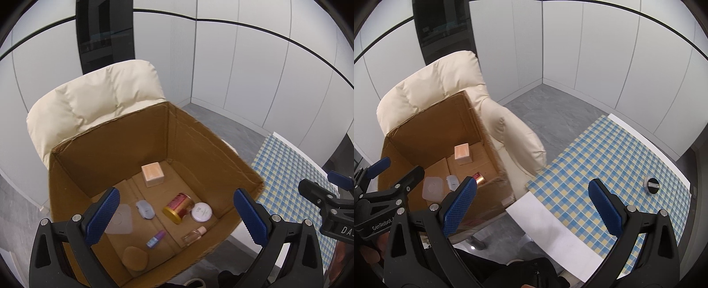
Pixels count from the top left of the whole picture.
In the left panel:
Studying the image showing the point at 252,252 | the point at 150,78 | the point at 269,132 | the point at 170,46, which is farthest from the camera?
the point at 269,132

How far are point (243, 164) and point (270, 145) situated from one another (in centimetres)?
39.7

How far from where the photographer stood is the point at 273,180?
35.9 centimetres

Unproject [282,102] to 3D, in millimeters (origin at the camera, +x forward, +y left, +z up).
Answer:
(893, -957, 426)

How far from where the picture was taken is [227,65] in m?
1.040

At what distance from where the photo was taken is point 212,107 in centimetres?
145.8

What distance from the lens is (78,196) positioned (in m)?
0.248

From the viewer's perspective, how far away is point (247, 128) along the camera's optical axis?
4.222ft

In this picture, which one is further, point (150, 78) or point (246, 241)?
point (150, 78)

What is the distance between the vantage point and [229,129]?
4.134 ft

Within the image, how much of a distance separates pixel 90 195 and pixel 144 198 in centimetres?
16.5

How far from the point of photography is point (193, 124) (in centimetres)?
27.3

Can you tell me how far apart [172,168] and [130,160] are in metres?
0.143

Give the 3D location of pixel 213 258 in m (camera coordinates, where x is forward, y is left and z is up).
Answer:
(0.533, -0.199, -0.582)

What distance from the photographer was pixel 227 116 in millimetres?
1397

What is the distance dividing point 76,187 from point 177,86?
1.255 meters

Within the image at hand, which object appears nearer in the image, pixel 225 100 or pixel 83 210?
pixel 83 210

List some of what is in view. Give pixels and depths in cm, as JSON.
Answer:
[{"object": "box", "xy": [73, 195], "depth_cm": 22.2}]
